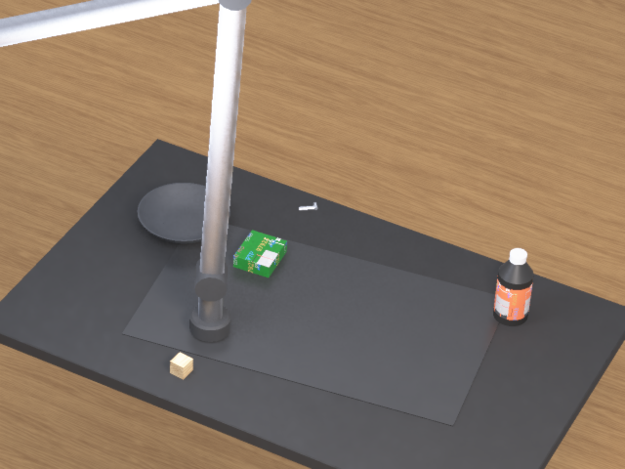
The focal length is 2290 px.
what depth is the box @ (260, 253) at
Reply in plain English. Roughly 4.18 m from the viewpoint.
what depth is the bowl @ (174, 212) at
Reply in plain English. Roughly 4.30 m from the viewpoint.
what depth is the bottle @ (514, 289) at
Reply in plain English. Roughly 4.04 m from the viewpoint.
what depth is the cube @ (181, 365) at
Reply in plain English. Roughly 3.94 m from the viewpoint.
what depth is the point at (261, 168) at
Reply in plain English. Roughly 5.90 m from the viewpoint.
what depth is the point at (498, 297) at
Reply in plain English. Roughly 4.08 m from the viewpoint.
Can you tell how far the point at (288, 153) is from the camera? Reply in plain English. Roughly 5.95 m.
